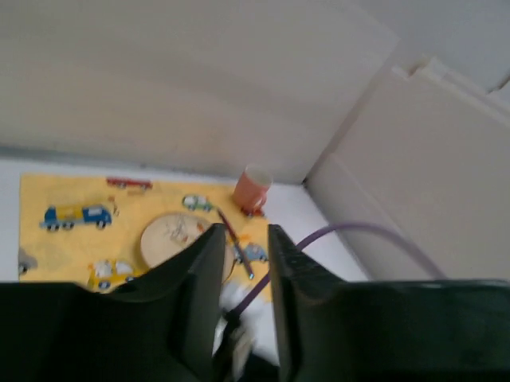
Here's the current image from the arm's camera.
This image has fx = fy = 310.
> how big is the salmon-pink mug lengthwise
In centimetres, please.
12.6
